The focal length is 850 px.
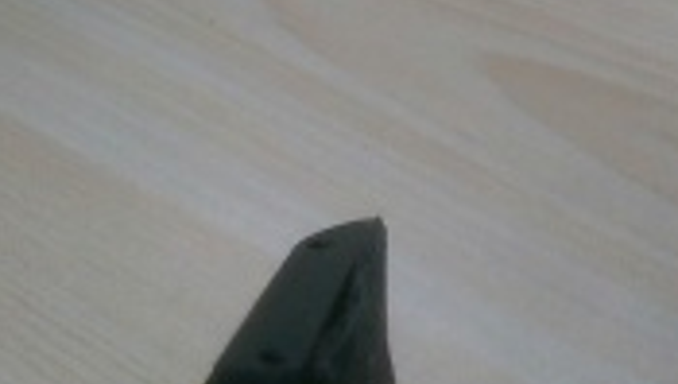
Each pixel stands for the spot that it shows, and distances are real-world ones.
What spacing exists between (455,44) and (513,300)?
6.8cm

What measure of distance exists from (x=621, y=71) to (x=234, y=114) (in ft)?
0.293

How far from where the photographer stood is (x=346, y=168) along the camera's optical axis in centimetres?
18.6

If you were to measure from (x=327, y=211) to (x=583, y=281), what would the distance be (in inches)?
2.21

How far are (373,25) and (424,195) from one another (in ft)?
0.171

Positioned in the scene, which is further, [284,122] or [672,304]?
[284,122]

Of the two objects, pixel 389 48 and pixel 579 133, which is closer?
pixel 579 133

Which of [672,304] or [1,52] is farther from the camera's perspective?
[1,52]

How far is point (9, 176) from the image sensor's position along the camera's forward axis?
0.210 metres

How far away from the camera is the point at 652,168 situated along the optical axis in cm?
16.6

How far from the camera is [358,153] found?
7.41 inches

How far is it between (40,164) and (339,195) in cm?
7.3

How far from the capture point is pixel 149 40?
22.4 cm

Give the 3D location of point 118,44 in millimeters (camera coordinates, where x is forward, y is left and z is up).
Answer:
(226, 53, 37)

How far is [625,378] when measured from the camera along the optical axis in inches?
5.68

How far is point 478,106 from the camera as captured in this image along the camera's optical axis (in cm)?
18.6

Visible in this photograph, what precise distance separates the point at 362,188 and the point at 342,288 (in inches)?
3.84

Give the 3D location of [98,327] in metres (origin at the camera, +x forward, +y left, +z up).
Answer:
(0.181, 0.047, -0.028)

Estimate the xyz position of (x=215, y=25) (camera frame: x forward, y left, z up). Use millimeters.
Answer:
(221, 29, 41)

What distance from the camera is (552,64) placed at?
18.8 cm

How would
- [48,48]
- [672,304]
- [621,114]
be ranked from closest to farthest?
[672,304] < [621,114] < [48,48]

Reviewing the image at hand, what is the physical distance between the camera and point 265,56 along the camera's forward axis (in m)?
0.212

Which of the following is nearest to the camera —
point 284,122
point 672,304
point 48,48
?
point 672,304
